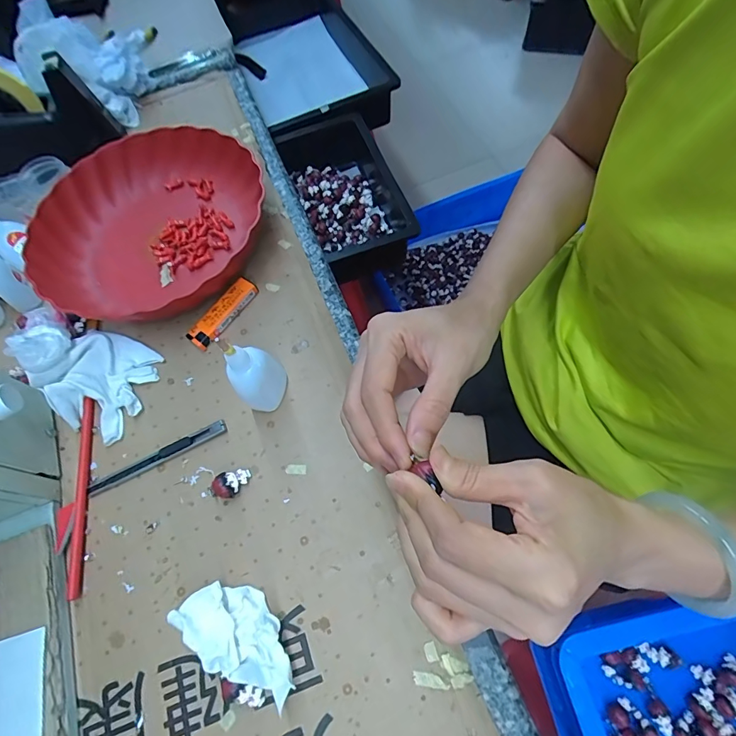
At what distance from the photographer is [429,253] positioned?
1312mm

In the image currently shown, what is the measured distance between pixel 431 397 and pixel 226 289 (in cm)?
27.6

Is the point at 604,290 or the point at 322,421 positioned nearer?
the point at 604,290

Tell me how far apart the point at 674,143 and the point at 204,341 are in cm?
37.3

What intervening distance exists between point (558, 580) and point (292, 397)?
0.260 metres

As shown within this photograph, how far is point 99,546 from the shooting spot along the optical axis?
0.345 m

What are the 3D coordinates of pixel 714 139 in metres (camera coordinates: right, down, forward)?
(0.156, -0.103, 0.193)

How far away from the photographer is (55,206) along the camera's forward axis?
1.531ft

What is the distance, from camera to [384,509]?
0.332m

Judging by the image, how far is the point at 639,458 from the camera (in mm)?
360

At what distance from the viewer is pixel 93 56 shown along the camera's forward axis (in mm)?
595

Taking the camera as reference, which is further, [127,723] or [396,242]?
[396,242]

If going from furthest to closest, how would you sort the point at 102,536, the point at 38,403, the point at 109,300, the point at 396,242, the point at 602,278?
the point at 396,242, the point at 109,300, the point at 38,403, the point at 102,536, the point at 602,278

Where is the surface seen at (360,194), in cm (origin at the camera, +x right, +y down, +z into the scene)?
(-1.5, -32.1, 79.4)

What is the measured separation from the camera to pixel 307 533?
1.086 feet

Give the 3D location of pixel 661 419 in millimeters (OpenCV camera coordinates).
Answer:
(203, 35, 296)

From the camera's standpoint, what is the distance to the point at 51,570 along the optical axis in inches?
12.99

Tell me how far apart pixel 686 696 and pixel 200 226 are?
0.727m

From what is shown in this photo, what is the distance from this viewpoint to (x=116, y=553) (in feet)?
1.120

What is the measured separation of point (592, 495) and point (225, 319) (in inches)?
13.32

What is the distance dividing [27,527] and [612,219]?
1.587 ft

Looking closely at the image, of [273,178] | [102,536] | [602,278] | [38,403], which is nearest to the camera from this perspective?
[602,278]

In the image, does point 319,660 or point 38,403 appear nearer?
point 319,660
